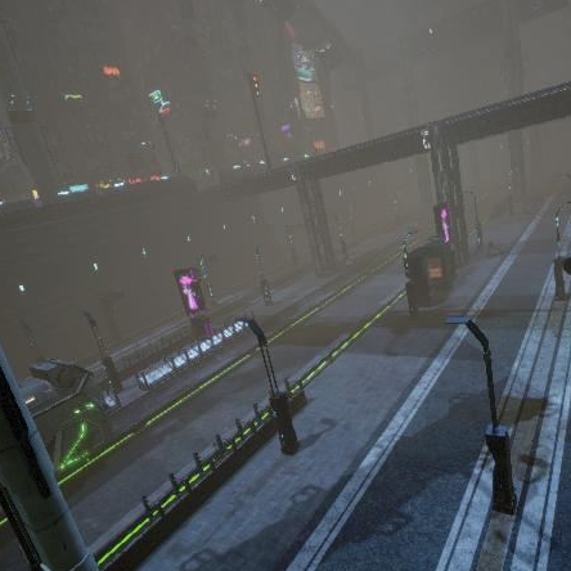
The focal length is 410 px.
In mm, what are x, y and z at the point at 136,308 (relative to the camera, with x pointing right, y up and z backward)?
(-15093, -2358, -41195)

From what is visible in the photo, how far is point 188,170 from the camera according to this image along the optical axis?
64122 mm

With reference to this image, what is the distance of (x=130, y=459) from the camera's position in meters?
20.1

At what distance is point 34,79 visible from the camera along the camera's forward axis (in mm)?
45348

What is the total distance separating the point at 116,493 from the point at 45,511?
11578mm

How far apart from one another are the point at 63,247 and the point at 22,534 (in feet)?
105

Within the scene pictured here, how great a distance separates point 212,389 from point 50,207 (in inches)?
897

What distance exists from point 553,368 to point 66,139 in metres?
51.6

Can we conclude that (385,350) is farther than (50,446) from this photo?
Yes

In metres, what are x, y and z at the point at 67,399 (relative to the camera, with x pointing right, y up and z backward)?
(-9.95, -5.21, -18.22)

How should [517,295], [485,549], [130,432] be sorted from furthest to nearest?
1. [517,295]
2. [130,432]
3. [485,549]

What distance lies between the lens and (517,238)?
41.8 m

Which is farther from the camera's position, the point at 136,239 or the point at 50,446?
the point at 136,239

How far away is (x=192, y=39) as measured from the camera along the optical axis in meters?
54.4

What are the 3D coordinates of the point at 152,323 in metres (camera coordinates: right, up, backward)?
(-13.92, -4.04, -42.36)

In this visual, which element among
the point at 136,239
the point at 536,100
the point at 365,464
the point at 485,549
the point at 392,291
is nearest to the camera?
the point at 485,549

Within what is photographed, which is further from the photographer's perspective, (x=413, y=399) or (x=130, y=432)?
(x=130, y=432)

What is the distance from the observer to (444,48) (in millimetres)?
73665

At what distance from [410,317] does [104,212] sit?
2947cm

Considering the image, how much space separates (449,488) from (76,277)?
34581 millimetres

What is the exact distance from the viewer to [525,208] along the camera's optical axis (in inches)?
2056

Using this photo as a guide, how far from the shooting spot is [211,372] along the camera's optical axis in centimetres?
2688

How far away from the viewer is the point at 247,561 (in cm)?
1149
